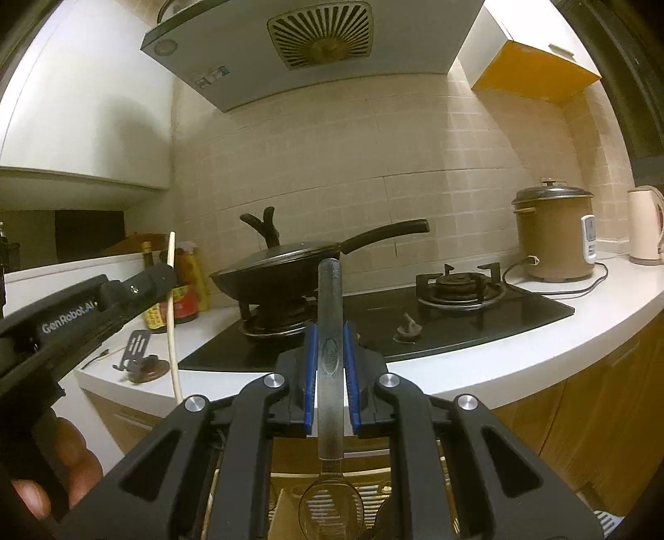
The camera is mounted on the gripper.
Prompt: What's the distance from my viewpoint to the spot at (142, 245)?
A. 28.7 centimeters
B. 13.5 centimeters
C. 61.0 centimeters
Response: C.

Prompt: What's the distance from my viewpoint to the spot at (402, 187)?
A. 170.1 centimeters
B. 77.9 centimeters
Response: B.

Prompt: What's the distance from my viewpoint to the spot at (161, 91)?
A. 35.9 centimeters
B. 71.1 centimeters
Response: B.

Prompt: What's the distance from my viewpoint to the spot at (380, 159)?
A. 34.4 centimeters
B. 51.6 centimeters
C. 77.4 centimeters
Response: C.

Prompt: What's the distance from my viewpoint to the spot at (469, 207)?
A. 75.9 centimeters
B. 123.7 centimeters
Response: A.

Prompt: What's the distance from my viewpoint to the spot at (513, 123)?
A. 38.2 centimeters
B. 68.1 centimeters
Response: B.

